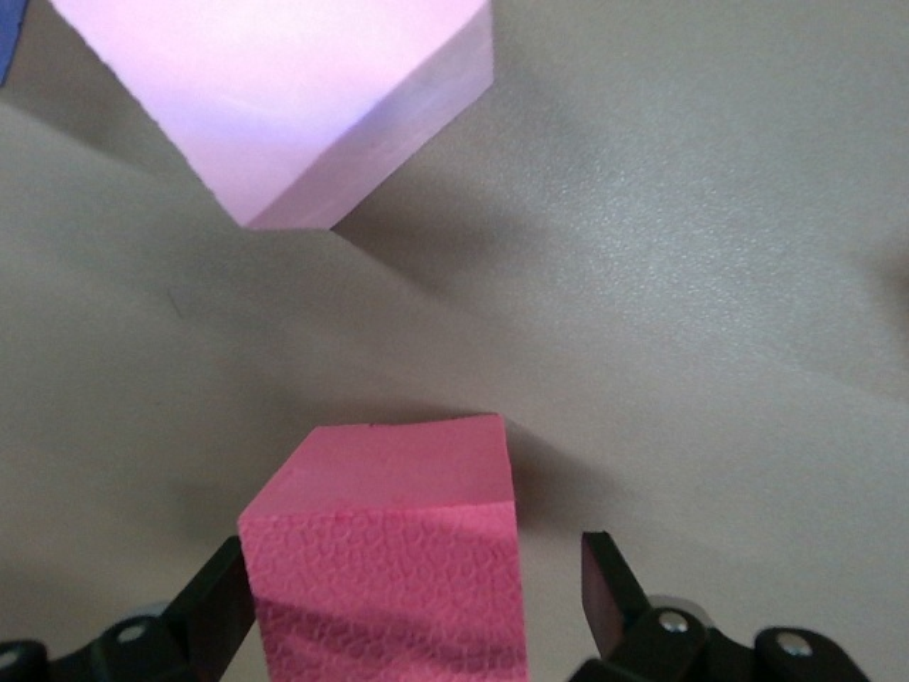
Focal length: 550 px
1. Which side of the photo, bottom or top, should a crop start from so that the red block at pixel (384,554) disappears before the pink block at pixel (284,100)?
bottom
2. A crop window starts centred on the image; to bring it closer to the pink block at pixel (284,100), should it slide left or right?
left
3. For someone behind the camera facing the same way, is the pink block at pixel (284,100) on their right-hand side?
no
